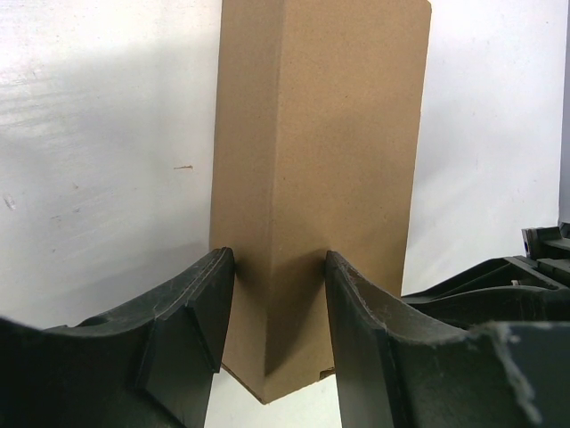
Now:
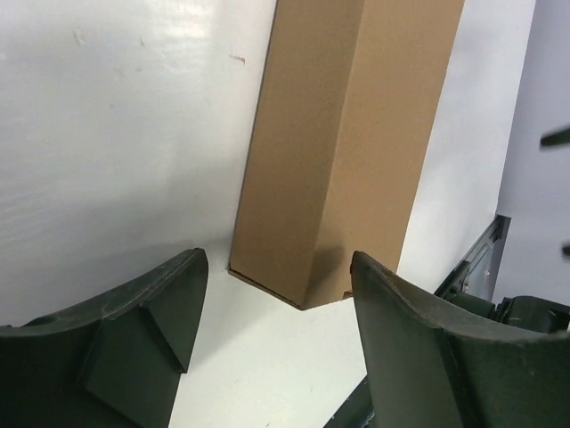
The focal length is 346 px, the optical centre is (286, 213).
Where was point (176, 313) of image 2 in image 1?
on the gripper
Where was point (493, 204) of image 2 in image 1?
[553, 214]
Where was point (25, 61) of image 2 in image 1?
out of view
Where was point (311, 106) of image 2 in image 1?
[252, 211]
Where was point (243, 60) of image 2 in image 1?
[190, 166]
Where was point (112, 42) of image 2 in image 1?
[46, 195]
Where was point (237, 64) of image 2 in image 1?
[184, 173]
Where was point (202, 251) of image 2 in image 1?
on the gripper
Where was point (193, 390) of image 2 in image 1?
out of view
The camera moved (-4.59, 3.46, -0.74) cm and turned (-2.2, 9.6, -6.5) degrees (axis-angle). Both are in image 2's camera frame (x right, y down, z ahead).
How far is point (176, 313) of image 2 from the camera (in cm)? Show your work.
In image 1: it moves with the camera, so can't triangulate
Depth ≈ 11.0 cm
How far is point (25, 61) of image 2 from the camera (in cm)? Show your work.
In image 1: out of view, so can't triangulate
Depth ≈ 9.8 cm
